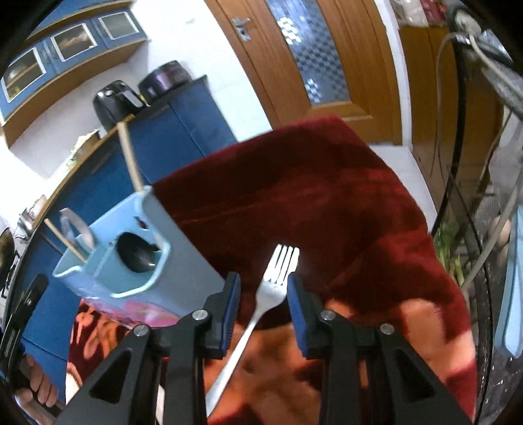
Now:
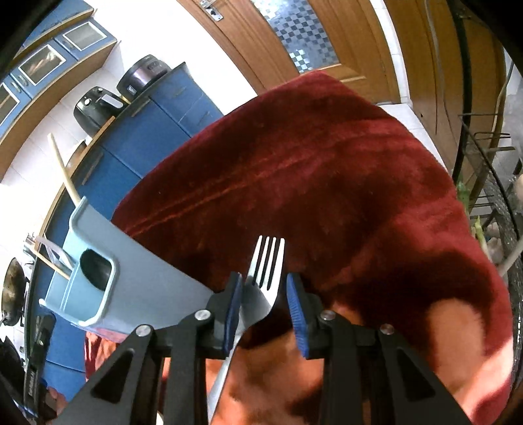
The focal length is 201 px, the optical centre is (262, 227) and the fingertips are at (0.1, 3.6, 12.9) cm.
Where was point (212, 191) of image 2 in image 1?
[234, 205]
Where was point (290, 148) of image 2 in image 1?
[307, 181]
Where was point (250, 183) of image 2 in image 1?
[270, 204]
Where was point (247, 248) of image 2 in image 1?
[266, 254]
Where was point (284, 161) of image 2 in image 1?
[301, 191]
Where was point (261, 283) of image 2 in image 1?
[276, 280]
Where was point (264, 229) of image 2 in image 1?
[281, 240]
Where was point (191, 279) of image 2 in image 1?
[217, 273]
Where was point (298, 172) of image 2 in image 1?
[312, 201]
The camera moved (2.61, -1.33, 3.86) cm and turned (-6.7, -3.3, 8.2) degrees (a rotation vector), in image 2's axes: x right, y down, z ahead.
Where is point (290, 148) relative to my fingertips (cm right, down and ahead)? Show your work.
Same point in image 1: (307, 181)
Lens distortion: small
Without the rotation = (307, 181) rotated by (6.7, 3.3, -8.2) degrees = (312, 147)
Shift in x = 312 − 290 = 22 px
Pixels from centre = 312 − 262 = 50 px
Depth = (focal length × move right − pixels from centre × move ahead) ÷ shift = (201 × 2.61 − 50 × 3.86) ÷ 22 = (524.61 − 193) ÷ 22 = 331.61 ÷ 22 = 15.1 cm
Right of the camera ≈ 2.3 cm
Down from the camera ≈ -6.3 cm
From the fingertips = (right, down, depth) − fingertips = (2.3, -6.3, 15.1) − (0.1, 3.6, 12.9) = (2.2, -9.9, 2.2) cm
Between the fingers? no
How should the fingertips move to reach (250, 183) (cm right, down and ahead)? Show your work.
Same point in image 1: (270, 204)
Lens distortion: small
Without the rotation = (270, 204) rotated by (6.7, 3.3, -8.2) degrees = (277, 178)
Shift in x = 277 − 250 = 27 px
Pixels from centre = 277 − 262 = 15 px
Depth = (focal length × move right − pixels from centre × move ahead) ÷ shift = (201 × 2.61 − 15 × 3.86) ÷ 27 = (524.61 − 57.9) ÷ 27 = 466.71 ÷ 27 = 17.3 cm
Right of the camera = (x − centre x) × depth ÷ focal length = (250 − 262) × 17.3 ÷ 201 = -1.0 cm
Down from the camera = (y − centre y) × depth ÷ focal length = (183 − 227) × 17.3 ÷ 201 = -3.8 cm
From the fingertips = (right, down, depth) − fingertips = (-1.0, -3.8, 17.3) − (0.1, 3.6, 12.9) = (-1.1, -7.4, 4.4) cm
Between the fingers? no
